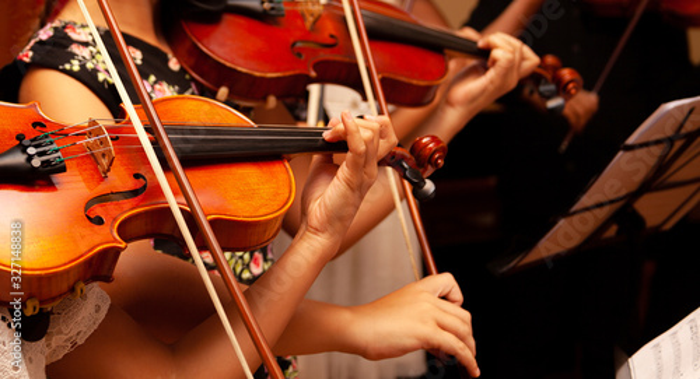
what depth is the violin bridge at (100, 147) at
642 mm
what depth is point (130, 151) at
666 mm
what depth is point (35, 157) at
606 mm
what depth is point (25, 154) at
605 mm
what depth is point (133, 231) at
647 mm
